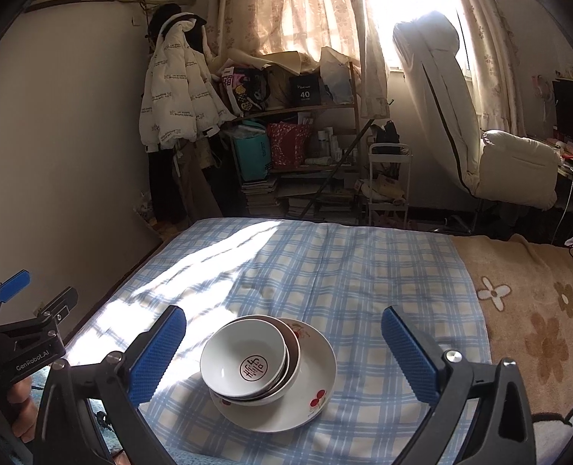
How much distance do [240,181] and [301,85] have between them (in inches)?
24.97

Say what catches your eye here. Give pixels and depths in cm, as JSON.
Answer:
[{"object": "brown-lined bowl", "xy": [290, 352], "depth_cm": 25.7}, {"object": "round red emblem", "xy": [243, 363], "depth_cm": 28.3}]

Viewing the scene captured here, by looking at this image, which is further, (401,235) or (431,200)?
(431,200)

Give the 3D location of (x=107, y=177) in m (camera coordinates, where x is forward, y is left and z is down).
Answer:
(1.029, 1.034, -0.333)

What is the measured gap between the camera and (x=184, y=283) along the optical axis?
1.650 feet

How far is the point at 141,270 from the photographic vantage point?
60.1cm

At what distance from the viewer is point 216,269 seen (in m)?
0.539

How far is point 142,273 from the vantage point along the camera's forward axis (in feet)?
1.911

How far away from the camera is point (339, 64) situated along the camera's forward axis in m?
0.879

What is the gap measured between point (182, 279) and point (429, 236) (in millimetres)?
648

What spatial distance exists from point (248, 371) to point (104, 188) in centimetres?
132.5

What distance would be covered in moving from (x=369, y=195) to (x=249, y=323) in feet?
2.947

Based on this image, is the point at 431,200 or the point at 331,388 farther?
the point at 431,200

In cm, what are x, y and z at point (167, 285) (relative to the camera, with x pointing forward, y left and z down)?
(50.7, 29.1, 12.8)

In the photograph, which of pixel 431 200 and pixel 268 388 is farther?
pixel 431 200

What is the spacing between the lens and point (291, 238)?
0.604 m

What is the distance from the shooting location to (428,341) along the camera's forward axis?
70 millimetres

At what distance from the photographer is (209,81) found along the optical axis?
0.988m
